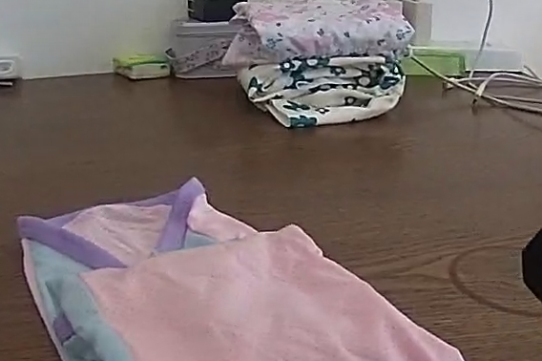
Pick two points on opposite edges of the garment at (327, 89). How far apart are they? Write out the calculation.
Real size: about 14.6 cm
Opposite edges: (249, 98), (404, 82)
Size in the image = sqrt((404 - 249)^2 + (98 - 82)^2) = 156 px
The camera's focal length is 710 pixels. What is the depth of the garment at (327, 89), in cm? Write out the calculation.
Distance = focal length * real size / size in the image = 710 * 14.6 / 156 = 66.4 cm
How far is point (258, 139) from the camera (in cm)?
58.1
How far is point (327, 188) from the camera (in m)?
0.474
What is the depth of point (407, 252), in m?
0.386
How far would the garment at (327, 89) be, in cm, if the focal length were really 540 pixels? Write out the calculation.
Distance = focal length * real size / size in the image = 540 * 14.6 / 156 = 50.5 cm
